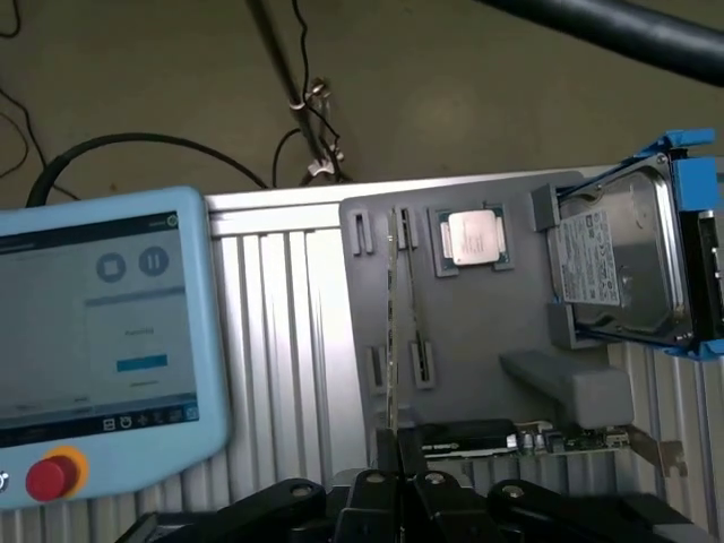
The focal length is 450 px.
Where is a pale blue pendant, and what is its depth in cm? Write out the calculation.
Position in the image: (103, 339)
Edges: (85, 201), (119, 492)
Size in pixels = √((119 − 85)² + (492 − 201)²) = 293 px
Physical size ≈ 22.5 cm
Depth = focal length × physical size ÷ size in pixels = 450 × 22.5 ÷ 293 = 34.6 cm
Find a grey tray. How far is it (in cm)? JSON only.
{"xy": [474, 327], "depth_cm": 36.9}
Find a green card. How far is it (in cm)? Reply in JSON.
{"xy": [498, 438], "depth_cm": 29.1}
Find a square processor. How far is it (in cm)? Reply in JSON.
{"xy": [472, 239], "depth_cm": 35.7}
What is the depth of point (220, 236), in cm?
38.1
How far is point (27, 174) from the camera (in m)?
1.254
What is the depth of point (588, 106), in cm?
125.5
